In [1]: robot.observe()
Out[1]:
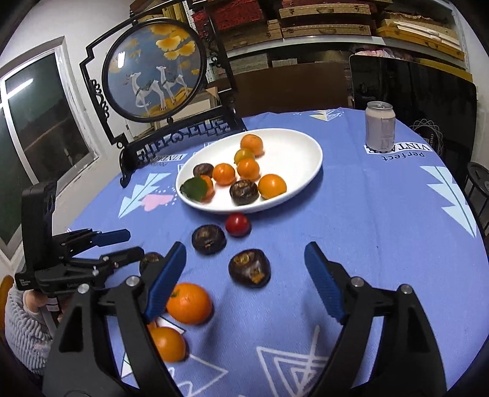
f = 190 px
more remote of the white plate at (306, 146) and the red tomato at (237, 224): the white plate
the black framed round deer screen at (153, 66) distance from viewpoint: 365 millimeters
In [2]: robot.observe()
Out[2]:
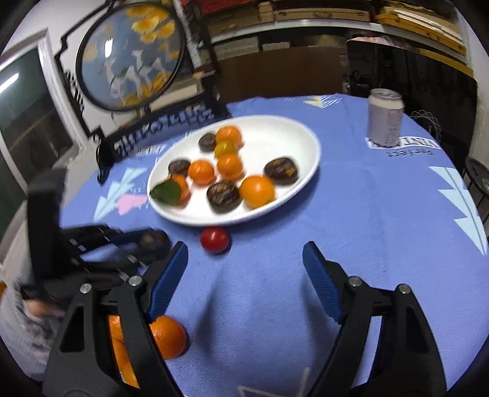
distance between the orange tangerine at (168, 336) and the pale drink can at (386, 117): 376 millimeters
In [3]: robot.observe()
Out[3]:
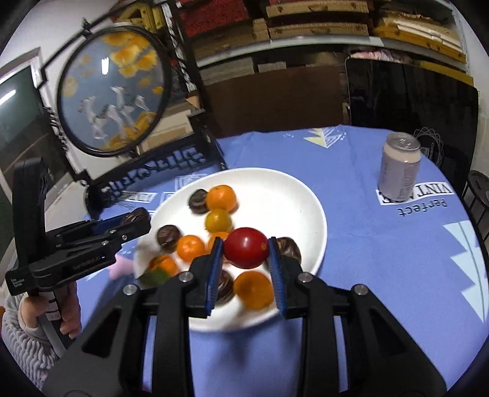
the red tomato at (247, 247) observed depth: 106 millimeters
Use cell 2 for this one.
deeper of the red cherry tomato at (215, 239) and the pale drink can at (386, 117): the pale drink can
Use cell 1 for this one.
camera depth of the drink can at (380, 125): 256 millimeters
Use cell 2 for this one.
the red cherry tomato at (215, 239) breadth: 30 millimeters
